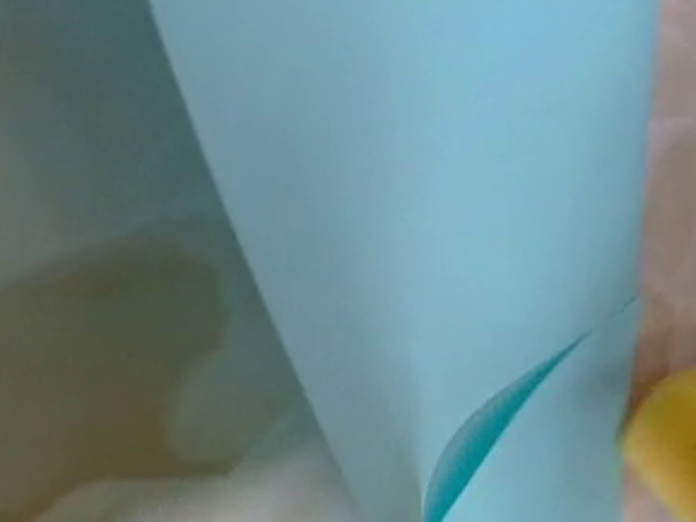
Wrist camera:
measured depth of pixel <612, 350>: 152 mm
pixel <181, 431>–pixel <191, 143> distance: 30 mm
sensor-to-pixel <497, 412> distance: 132 mm
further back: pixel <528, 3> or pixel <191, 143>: pixel <528, 3>
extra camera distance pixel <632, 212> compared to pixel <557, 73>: 25 mm
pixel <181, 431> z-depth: 98 mm
